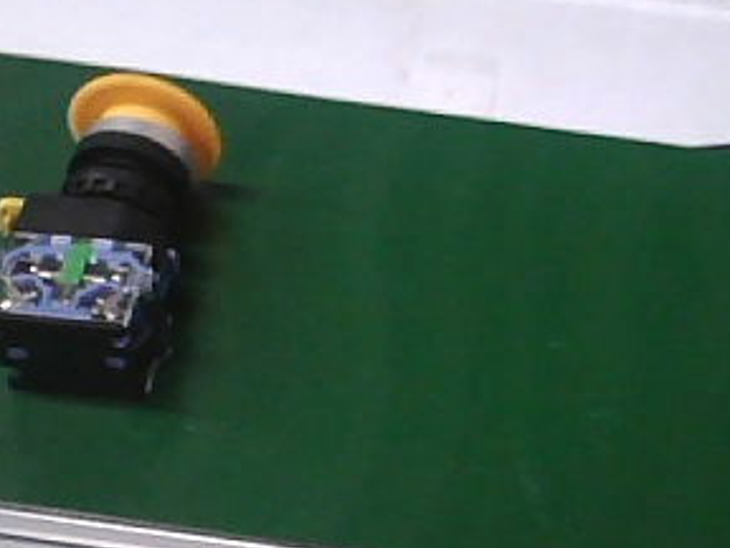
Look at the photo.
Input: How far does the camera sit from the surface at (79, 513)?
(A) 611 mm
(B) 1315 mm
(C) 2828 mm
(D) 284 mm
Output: (D) 284 mm
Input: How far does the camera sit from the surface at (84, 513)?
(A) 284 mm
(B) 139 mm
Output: (A) 284 mm
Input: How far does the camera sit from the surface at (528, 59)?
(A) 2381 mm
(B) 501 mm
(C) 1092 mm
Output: (B) 501 mm
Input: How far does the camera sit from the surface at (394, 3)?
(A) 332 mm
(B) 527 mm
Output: (B) 527 mm
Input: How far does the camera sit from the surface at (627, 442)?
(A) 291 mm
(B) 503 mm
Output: (A) 291 mm
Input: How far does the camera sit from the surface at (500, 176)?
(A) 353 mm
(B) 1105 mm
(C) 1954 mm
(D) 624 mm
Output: (A) 353 mm
